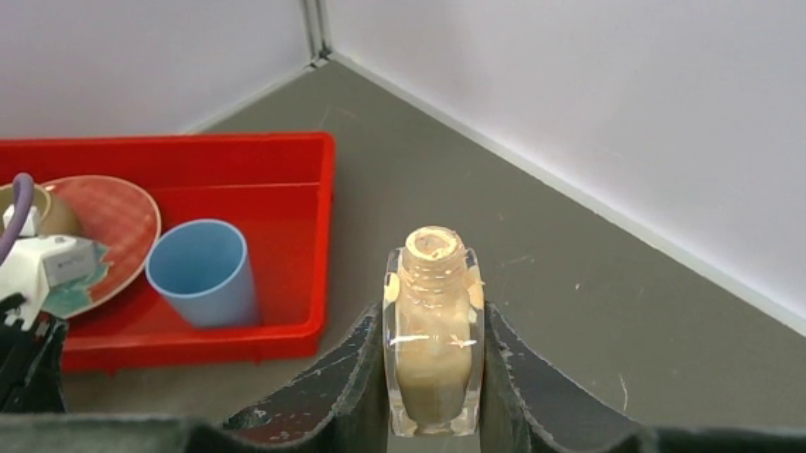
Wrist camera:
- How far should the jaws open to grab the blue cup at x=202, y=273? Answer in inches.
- 3.3 inches
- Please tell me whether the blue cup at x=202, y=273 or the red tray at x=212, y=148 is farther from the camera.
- the red tray
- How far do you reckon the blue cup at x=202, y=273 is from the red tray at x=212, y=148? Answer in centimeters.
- 20.6 centimeters
